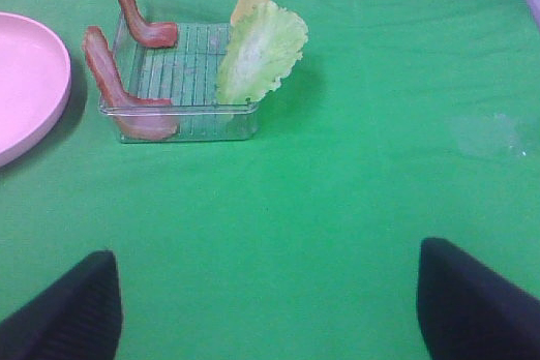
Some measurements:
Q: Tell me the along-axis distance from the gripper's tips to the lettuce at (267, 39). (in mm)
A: Close to 352mm.
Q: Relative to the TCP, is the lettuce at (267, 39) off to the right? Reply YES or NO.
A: YES
